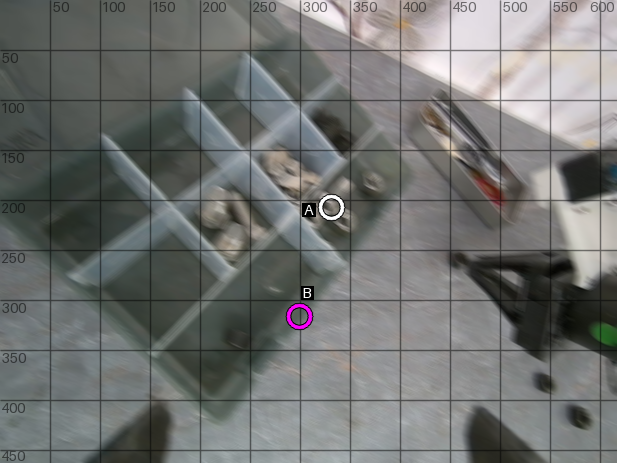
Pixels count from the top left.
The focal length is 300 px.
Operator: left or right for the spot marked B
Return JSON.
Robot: {"answer": "left"}
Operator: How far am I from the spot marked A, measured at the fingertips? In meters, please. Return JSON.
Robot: {"answer_m": 0.25}
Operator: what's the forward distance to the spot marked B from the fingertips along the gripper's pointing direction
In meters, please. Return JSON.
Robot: {"answer_m": 0.14}
